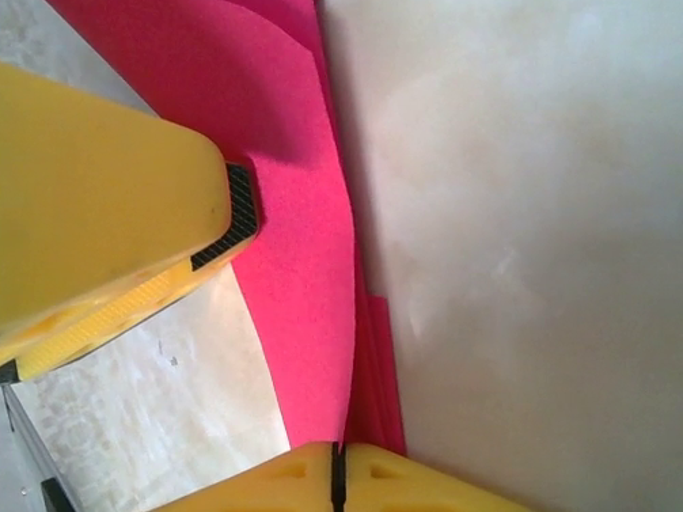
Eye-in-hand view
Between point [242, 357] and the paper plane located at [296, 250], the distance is 42 mm.
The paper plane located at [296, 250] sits 97 mm from the camera.
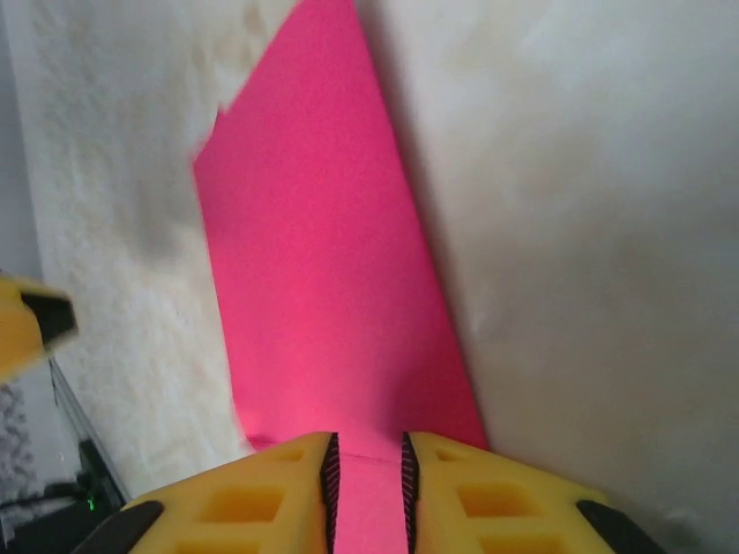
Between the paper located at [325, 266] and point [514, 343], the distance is 49 mm.
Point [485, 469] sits 73 mm from the camera.
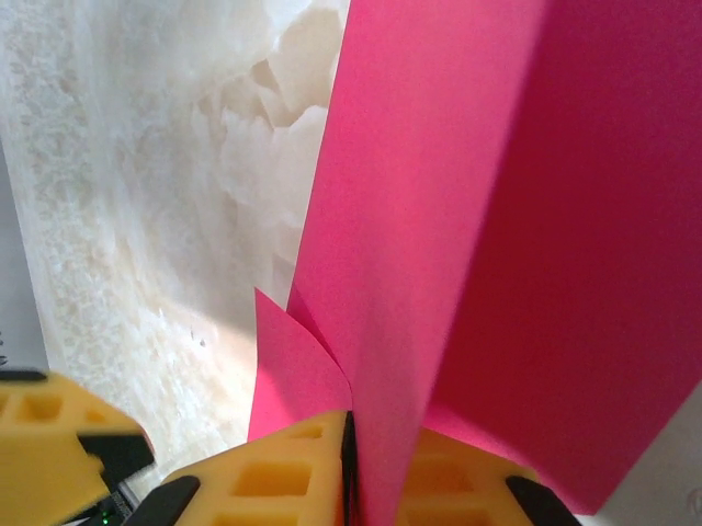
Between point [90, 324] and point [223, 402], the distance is 210 mm.
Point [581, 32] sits 64 mm from the camera.
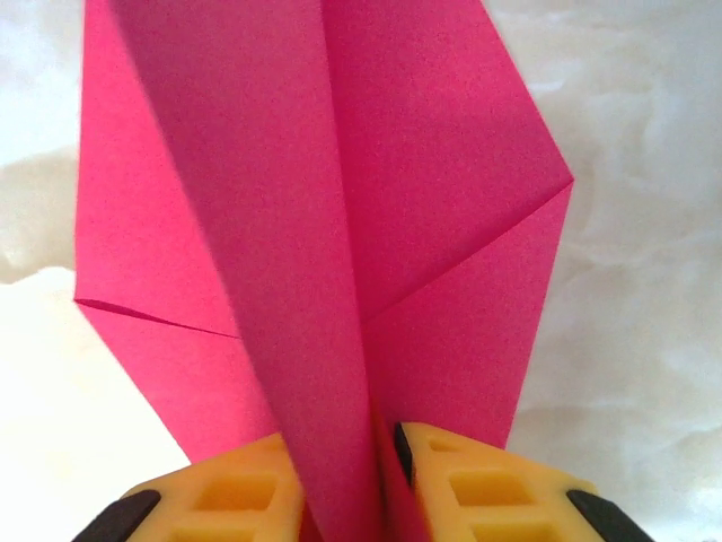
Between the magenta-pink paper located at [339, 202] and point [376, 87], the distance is 23 mm.
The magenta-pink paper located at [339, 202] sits 82 mm from the camera.
